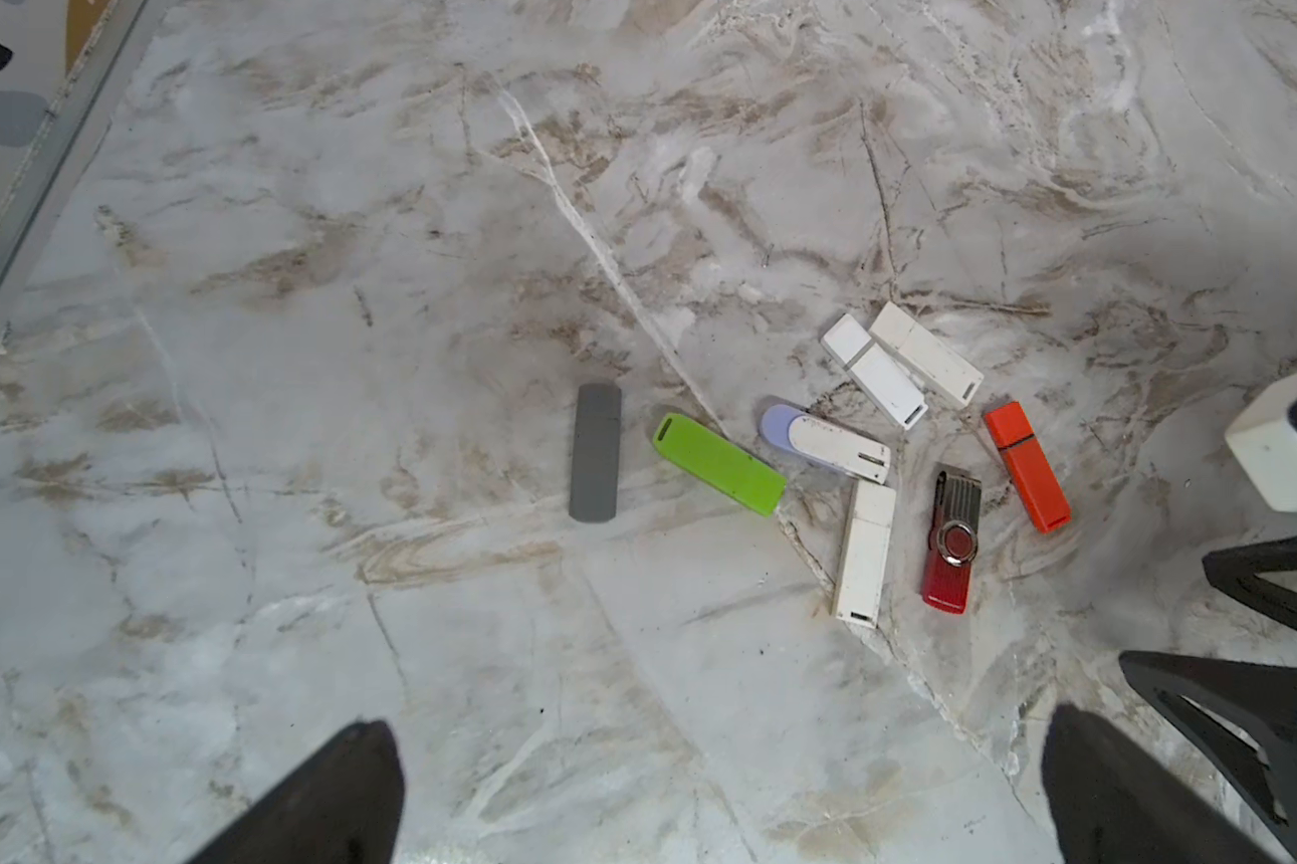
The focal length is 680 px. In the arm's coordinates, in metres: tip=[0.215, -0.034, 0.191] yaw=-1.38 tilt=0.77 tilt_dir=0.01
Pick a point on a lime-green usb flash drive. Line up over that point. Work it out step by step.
Lime-green usb flash drive: at (690, 447)
Where the gripper would land: (645, 638)
Gap right in the image ≈ 0.016 m
Gap up in the image ≈ 0.070 m
Image right, in the arm's axes = (cos(yaw), sin(yaw)) = (cos(-1.38), sin(-1.38)) = (0.190, -0.982)
Image up, in the arm's axes = (-sin(yaw), cos(yaw)) = (0.982, 0.190)
Move = gap right × image right + gap up × image up = 0.016 × (0.190, -0.982) + 0.070 × (0.982, 0.190) = (0.072, -0.002) m
Goal = tip + move = (0.215, -0.034) + (0.072, -0.002) = (0.287, -0.036) m
Distance to move = √(0.072² + (-0.002)²) = 0.072 m
Lined up already (within 0.02 m)? 0.072 ≥ 0.02, so no
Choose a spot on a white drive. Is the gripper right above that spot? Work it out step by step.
White drive: at (911, 342)
Where the gripper would land: (645, 638)
Gap right in the image ≈ 0.117 m
Gap up in the image ≈ 0.119 m
Image right, in the arm's axes = (cos(yaw), sin(yaw)) = (cos(-1.38), sin(-1.38)) = (0.190, -0.982)
Image up, in the arm's axes = (-sin(yaw), cos(yaw)) = (0.982, 0.190)
Move = gap right × image right + gap up × image up = 0.117 × (0.190, -0.982) + 0.119 × (0.982, 0.190) = (0.139, -0.092) m
Goal = tip + move = (0.215, -0.034) + (0.139, -0.092) = (0.354, -0.126) m
Distance to move = √(0.139² + (-0.092)²) = 0.167 m
Lined up (within 0.02 m)? 0.167 ≥ 0.02, so no
